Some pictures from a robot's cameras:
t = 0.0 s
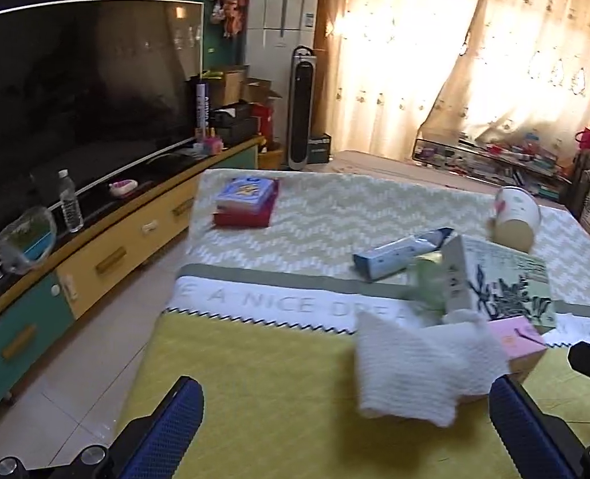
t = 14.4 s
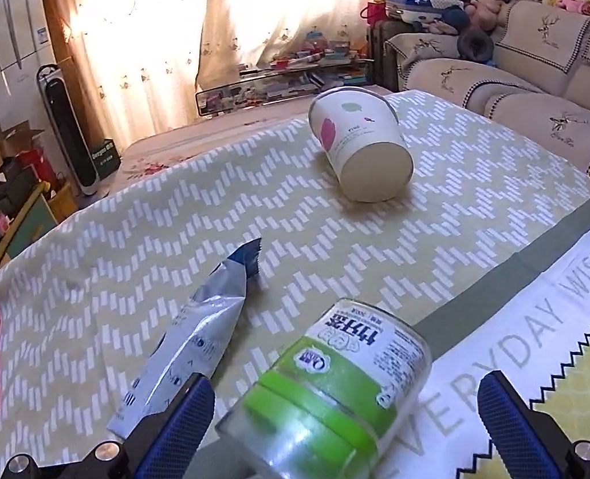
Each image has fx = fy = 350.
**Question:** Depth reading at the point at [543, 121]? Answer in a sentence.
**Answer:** As far as I can tell, the point at [543, 121] is 105.8cm from the camera.

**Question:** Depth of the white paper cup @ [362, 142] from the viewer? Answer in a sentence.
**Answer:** Looking through the camera, the white paper cup @ [362, 142] is about 22.5cm away.

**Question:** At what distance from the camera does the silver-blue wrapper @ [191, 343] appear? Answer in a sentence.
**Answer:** The silver-blue wrapper @ [191, 343] has a depth from the camera of 15.4cm.

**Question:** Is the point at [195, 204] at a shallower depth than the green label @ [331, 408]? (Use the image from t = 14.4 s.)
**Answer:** no

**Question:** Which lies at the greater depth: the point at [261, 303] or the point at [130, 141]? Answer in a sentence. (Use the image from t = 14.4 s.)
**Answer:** As for the point at [261, 303] and the point at [130, 141], the farther away is the point at [130, 141].

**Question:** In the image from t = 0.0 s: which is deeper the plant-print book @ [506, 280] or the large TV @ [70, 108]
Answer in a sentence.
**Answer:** Of the plant-print book @ [506, 280] and the large TV @ [70, 108], the one with the larger depth is the large TV.

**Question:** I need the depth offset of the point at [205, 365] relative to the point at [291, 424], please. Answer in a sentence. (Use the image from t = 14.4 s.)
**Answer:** The offset in depth of the point at [205, 365] relative to the point at [291, 424] is 6.2cm.

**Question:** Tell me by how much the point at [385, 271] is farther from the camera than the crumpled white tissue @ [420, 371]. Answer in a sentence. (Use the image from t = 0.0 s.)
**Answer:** Taking the crumpled white tissue @ [420, 371] as the reference, the point at [385, 271] is farther away by 16.6cm.

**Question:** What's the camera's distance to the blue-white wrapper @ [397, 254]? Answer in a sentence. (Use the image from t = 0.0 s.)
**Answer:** Relative to the camera, the blue-white wrapper @ [397, 254] sits at a depth of 35.4cm.

